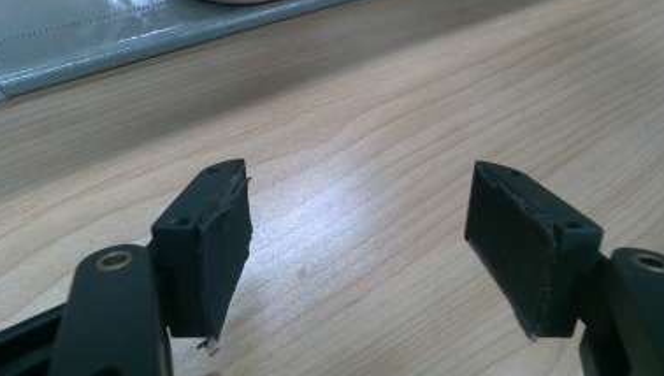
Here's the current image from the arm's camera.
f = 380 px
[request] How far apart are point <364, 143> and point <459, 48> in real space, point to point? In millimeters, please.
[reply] roughly 97 millimeters
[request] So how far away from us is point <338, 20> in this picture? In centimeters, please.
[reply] Around 21.6 centimeters.
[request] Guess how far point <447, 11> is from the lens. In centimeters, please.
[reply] It's 23.9 centimeters away.
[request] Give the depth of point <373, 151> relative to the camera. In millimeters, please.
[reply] Point <373, 151> sits about 180 millimeters away.
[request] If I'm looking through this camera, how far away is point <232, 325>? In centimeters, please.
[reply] Point <232, 325> sits about 13.4 centimeters away.
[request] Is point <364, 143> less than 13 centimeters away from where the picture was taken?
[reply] Nope
